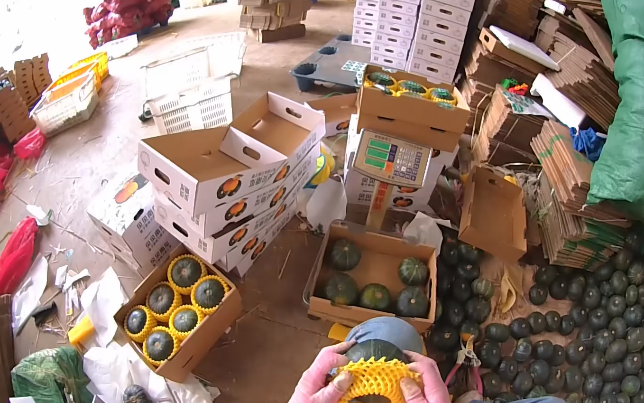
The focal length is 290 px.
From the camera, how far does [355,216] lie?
1.22 metres

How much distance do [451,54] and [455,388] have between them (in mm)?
1458

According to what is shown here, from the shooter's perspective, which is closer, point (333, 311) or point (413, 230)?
point (333, 311)

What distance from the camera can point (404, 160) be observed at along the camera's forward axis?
85.4 centimetres

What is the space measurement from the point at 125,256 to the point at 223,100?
0.88 meters

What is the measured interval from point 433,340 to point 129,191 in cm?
109.6

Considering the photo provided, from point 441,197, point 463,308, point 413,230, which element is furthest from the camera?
point 441,197

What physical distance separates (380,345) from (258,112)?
91.2 centimetres

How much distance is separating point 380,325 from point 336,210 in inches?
27.11

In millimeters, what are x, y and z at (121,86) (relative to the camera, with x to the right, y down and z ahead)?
(-1704, -989, 1886)

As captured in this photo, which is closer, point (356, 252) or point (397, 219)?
point (356, 252)

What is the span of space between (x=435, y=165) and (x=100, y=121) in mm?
2223

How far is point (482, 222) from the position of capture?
0.94 meters

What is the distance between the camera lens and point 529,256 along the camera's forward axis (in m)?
0.98

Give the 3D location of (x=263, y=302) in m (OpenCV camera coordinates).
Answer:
(-0.187, 0.317, 0.873)

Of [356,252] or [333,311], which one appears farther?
[356,252]

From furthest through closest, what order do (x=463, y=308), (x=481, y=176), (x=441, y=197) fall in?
(x=441, y=197)
(x=481, y=176)
(x=463, y=308)

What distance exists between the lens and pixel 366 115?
85.1 centimetres

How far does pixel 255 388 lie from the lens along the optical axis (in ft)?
2.21

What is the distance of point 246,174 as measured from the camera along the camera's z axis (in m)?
0.69

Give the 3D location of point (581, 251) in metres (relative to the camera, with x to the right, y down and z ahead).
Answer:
(1.025, 0.182, 0.793)

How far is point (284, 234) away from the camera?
1066 mm

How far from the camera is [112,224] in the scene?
0.72 metres
